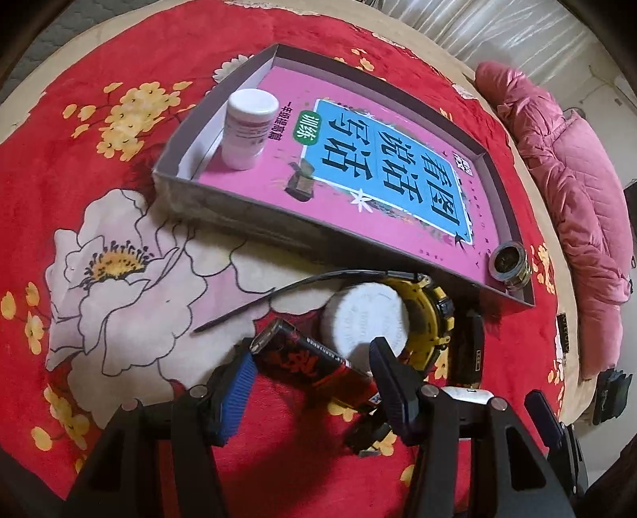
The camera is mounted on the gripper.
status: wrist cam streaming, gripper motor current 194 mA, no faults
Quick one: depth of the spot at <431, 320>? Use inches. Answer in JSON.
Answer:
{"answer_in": 4.9}
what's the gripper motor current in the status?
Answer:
The gripper motor current is 194 mA.
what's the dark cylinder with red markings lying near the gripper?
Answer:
looks like a battery
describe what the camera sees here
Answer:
A gripper reaches over a round table with a red floral cloth, holding a shallow grey box with a pink and blue printed inside, a white bottle and some small items, with a pink puffer jacket off to the side.
